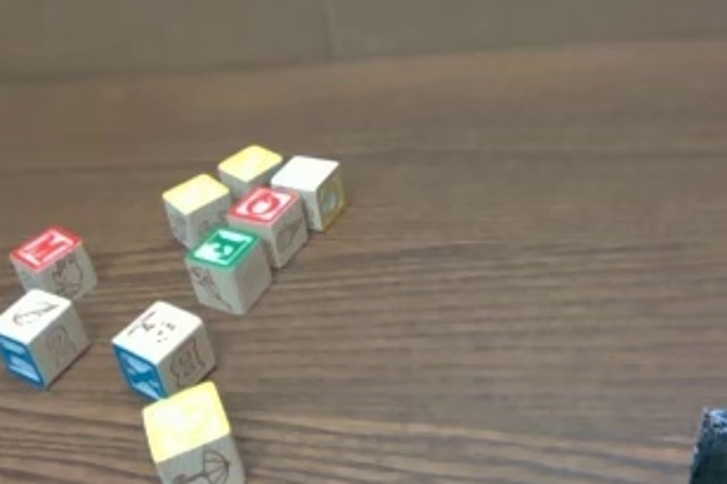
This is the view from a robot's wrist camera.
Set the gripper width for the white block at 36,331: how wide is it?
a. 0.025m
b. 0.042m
b
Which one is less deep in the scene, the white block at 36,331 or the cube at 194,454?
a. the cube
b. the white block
a
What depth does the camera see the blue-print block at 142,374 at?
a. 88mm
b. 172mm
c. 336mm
c
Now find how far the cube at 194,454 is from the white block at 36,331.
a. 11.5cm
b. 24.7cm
a
